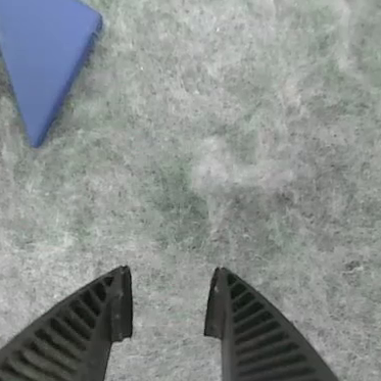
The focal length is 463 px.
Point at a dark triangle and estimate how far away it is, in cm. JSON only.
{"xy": [37, 36], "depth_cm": 14.9}
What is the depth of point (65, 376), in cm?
8.9
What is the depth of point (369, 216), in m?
0.158
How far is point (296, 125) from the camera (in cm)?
15.7
